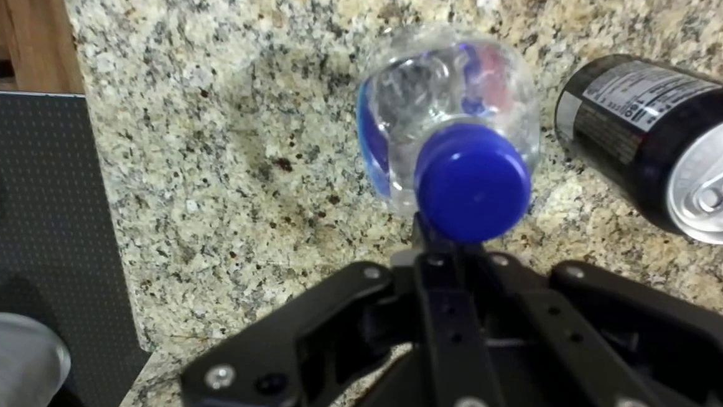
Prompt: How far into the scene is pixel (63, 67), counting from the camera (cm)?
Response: 116.1 cm

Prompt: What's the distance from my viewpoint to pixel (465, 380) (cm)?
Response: 7.5 cm

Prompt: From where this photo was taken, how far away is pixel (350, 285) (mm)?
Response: 115 mm

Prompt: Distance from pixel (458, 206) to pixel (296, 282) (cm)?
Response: 24.5 cm

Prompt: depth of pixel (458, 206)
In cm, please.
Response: 12.7 cm

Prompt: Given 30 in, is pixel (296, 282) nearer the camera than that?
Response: yes

